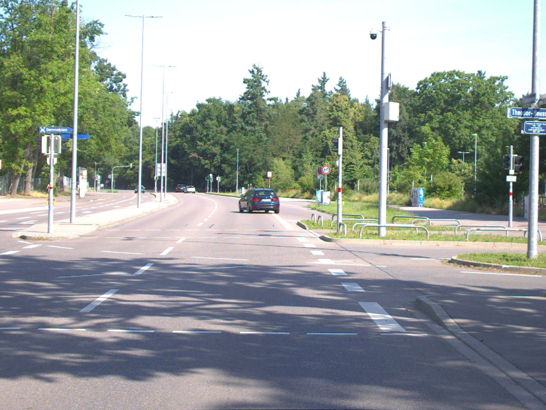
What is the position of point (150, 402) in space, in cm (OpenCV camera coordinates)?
(-87, 138, 826)

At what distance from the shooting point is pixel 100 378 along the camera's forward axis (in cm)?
912

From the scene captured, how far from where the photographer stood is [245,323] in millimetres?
12998

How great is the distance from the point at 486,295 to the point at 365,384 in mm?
8313

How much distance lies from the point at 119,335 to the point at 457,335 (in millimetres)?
3490

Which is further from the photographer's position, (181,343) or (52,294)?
(52,294)

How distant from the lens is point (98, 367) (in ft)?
31.7

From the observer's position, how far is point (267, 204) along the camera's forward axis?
65.3m

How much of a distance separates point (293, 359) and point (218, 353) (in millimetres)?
765

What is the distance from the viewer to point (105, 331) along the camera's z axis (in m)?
12.0

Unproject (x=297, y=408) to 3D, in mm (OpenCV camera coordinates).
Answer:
(163, 1376, 7962)

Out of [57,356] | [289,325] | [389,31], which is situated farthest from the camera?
[389,31]

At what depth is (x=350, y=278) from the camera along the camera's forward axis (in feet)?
63.8

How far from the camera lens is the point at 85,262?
894 inches

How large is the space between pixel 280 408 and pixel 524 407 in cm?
169

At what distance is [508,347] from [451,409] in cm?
314

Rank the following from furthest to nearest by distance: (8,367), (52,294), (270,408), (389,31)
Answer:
(389,31) > (52,294) > (8,367) > (270,408)

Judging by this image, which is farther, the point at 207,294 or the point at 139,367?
the point at 207,294

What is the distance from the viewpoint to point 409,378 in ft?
30.4

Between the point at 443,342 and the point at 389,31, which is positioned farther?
the point at 389,31

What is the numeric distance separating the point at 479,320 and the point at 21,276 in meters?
9.04

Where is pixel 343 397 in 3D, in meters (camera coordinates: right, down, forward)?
(0.51, 1.39, 8.53)

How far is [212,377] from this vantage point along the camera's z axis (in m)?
9.24
